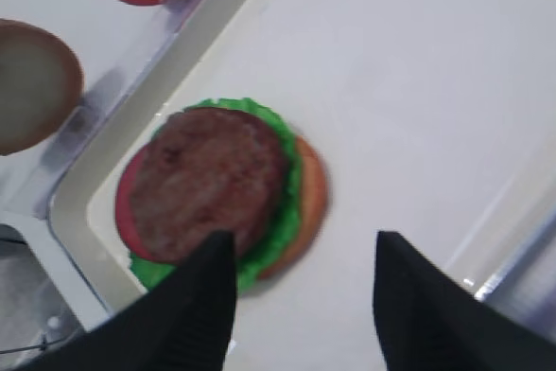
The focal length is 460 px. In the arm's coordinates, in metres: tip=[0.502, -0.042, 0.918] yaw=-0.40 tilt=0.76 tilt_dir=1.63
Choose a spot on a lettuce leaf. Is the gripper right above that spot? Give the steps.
Lettuce leaf: pixel (285, 225)
Spot straight below the gripper: (401, 282)
Gap right in the picture ≈ -0.056 m
Gap up in the picture ≈ 0.029 m
Picture right, in the arm's axes = (cos(yaw), sin(yaw)) = (cos(-0.40), sin(-0.40)) = (0.921, -0.389)
Picture up, in the arm's axes = (-sin(yaw), cos(yaw)) = (0.389, 0.921)
Move = gap right × picture right + gap up × picture up = -0.056 × (0.921, -0.389) + 0.029 × (0.389, 0.921) = (-0.040, 0.048) m
Goal = tip + move = (0.502, -0.042) + (-0.040, 0.048) = (0.462, 0.006) m
Distance to move = √((-0.040)² + 0.048²) = 0.062 m
Lined up (within 0.02 m)? 0.062 ≥ 0.02, so no
